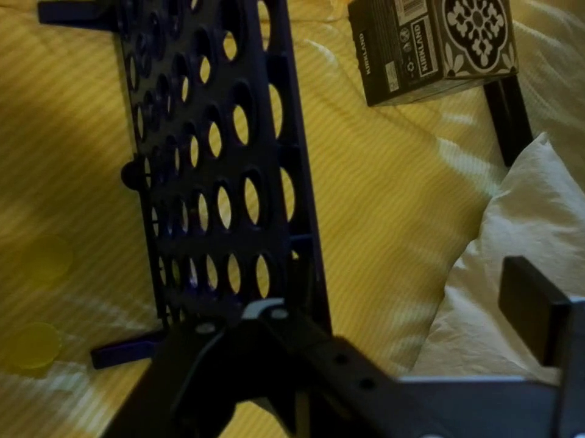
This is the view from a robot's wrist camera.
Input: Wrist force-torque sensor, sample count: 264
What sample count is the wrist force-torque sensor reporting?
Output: The wrist force-torque sensor reports a sample count of 264.
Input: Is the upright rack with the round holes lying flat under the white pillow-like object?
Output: No, it isn't.
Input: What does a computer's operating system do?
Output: It manages the computer's hardware and lets other programs run on it.
Input: Along the optical axis, what's the offset from the surface at (90,109) to the surface at (424,114) in millimeters? A rough figure will do. Use a full sentence.
Output: The distance from the camera to the surface at (424,114) exceeds that to the surface at (90,109) by 197 mm.
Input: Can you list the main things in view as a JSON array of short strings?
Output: ["dark blue game grid with round holes", "two yellow discs", "patterned box", "yellow striped cloth", "white pillow-like object", "black gripper"]
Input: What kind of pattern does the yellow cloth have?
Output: Thin stripes
